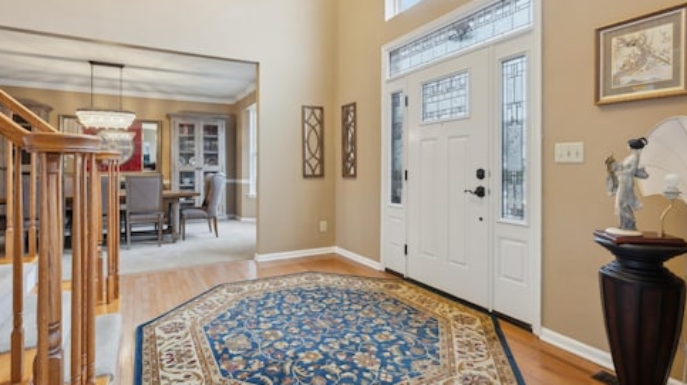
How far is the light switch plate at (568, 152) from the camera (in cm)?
224.4
